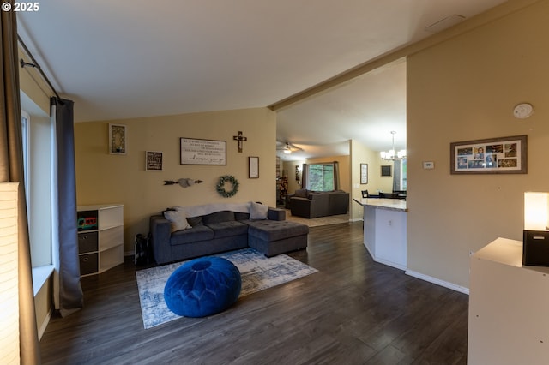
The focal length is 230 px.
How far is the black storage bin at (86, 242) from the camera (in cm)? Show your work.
Endpoints: (88, 232), (88, 252)
Physical size ≈ 28.5 cm
Size in pixels = 252 - 232 = 20 px
Depth = focal length · physical size / size in pixels = 230 · 28.5 / 20 = 327.8 cm
